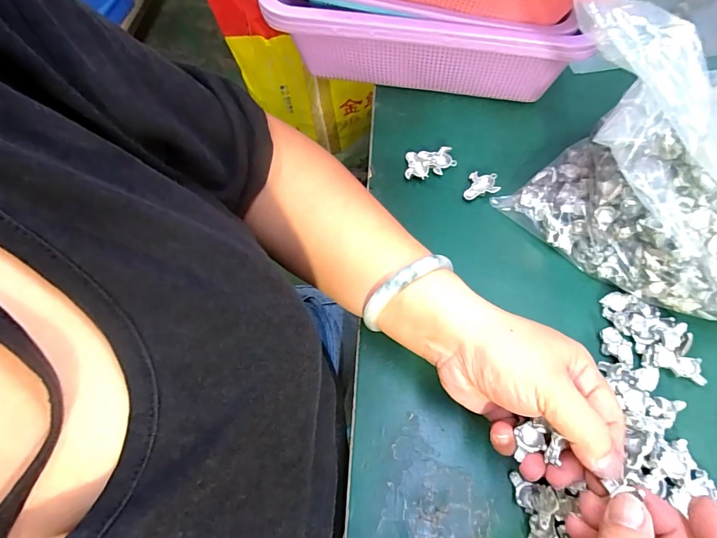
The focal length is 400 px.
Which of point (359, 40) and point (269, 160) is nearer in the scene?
point (269, 160)

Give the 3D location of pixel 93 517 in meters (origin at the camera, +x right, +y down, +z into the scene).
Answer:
(-0.082, 0.078, 0.133)

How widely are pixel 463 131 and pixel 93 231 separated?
1.098 feet

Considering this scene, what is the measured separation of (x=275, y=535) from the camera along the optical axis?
0.178 meters

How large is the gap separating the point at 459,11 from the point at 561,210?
0.187 metres

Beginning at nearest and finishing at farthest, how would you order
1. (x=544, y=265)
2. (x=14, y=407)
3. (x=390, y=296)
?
(x=14, y=407) → (x=390, y=296) → (x=544, y=265)

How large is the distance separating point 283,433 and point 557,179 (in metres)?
0.304

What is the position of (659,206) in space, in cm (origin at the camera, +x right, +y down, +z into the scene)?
(21.5, -4.4, 27.2)

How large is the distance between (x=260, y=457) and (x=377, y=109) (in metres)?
0.341

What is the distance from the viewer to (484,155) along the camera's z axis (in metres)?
0.375

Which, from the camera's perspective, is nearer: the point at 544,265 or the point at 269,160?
the point at 269,160

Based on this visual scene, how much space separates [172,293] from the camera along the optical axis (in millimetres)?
159

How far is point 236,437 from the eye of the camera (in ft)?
0.528

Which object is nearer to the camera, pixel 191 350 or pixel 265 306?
pixel 191 350

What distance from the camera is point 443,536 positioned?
0.827 feet

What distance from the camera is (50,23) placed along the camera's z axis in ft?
0.491

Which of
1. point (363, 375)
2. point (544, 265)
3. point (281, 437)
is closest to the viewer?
point (281, 437)

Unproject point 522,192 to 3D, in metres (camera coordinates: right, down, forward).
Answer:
(0.148, -0.068, 0.350)

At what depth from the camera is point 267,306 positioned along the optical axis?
19.2cm

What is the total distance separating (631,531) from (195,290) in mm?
215

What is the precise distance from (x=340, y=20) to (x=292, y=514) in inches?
13.78

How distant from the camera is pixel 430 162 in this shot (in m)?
0.370

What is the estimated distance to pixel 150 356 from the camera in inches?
5.93
